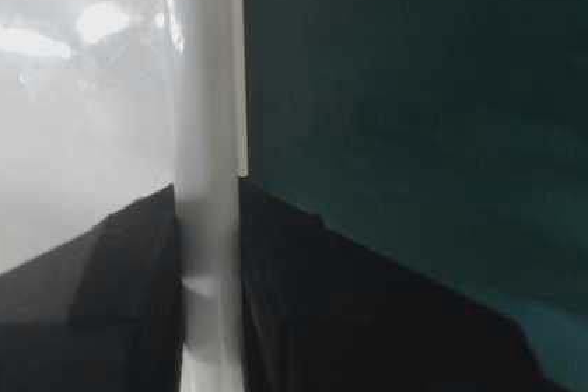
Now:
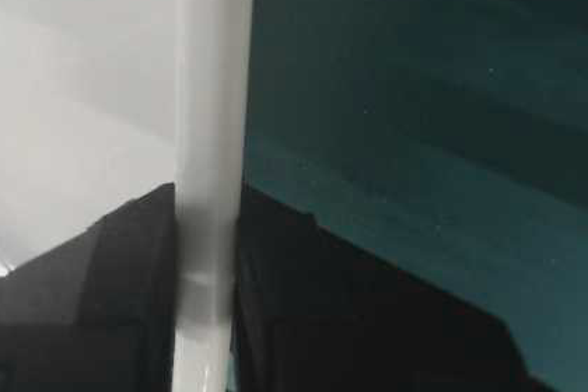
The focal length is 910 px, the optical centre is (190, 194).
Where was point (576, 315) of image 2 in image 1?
out of view
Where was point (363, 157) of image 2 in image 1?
[410, 60]
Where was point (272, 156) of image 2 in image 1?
[320, 77]
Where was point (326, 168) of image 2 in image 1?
[376, 81]
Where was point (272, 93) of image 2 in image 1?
[308, 2]
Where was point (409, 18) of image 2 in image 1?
out of view
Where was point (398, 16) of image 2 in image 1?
out of view
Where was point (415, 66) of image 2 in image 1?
out of view
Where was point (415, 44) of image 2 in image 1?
out of view
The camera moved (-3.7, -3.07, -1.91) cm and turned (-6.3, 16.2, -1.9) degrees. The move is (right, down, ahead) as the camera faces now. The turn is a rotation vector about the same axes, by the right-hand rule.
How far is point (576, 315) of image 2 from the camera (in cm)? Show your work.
In image 1: out of view, so can't triangulate
Estimated depth ≈ 16.4 cm
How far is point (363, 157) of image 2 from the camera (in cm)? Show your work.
In image 1: (410, 60)
Lens distortion: small
Corrected for the turn = (410, 60) rotated by (6.3, -16.2, 1.9) degrees = (156, -37)
Disparity in x = 156 − 363 = -207 px
Pixels from centre = 156 − 190 = -34 px
Depth = (focal length × move right − pixels from centre × move ahead) / disparity = (910 × (-3.7) − (-34) × (-1.91)) / (-207) = (-3367 − 64.94) / (-207) = -3431.94 / (-207) = 16.6 cm
